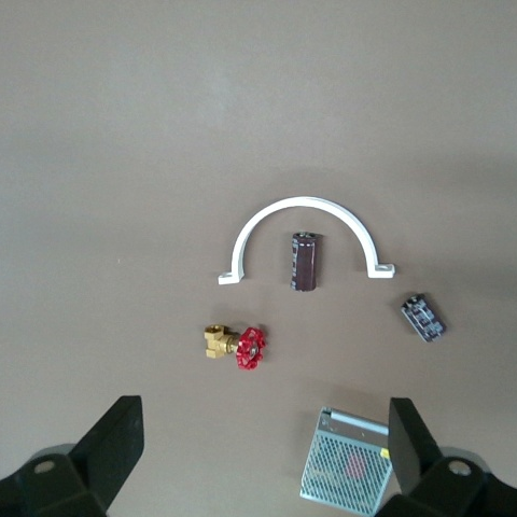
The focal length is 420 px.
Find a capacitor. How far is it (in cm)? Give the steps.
Position in the image: (304, 261)
Opposite edges: (304, 291), (306, 232)
Apparent size = sqrt((306 - 304)^2 + (291 - 232)^2) = 59 px
True size ≈ 6.6 cm
Depth = focal length * true size / apparent size = 420 * 6.6 / 59 = 47.0 cm
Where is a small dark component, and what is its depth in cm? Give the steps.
Position in the image: (422, 317)
Opposite edges: (408, 297), (435, 338)
Apparent size = sqrt((435 - 408)^2 + (338 - 297)^2) = 49 px
True size ≈ 5.1 cm
Depth = focal length * true size / apparent size = 420 * 5.1 / 49 = 43.7 cm
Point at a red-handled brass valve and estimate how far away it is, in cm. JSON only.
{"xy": [240, 345], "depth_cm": 48.4}
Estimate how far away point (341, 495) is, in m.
0.531
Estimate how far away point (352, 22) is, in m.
0.405
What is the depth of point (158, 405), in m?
0.584
